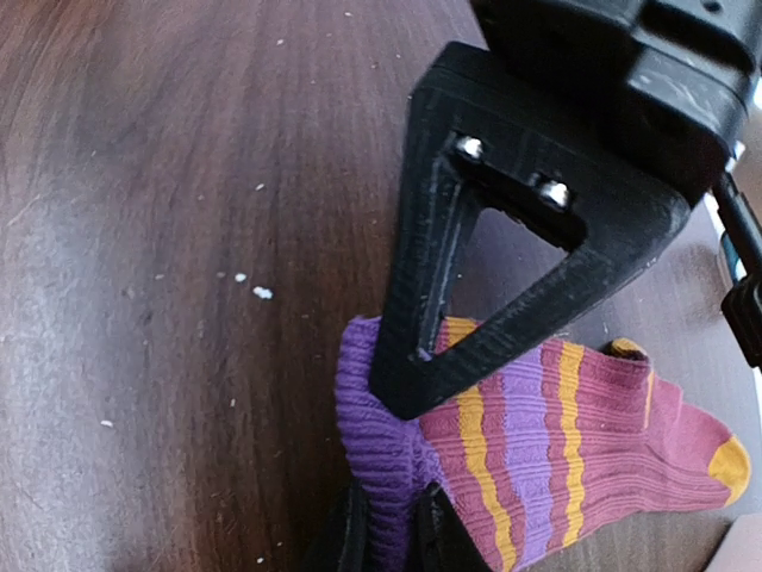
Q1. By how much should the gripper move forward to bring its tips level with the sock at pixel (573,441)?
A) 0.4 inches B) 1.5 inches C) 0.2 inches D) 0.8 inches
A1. B)

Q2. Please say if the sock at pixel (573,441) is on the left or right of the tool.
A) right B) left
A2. A)

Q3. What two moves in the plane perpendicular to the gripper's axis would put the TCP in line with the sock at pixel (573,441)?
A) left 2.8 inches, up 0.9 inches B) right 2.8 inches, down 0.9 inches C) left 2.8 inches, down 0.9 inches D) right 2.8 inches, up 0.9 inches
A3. B)

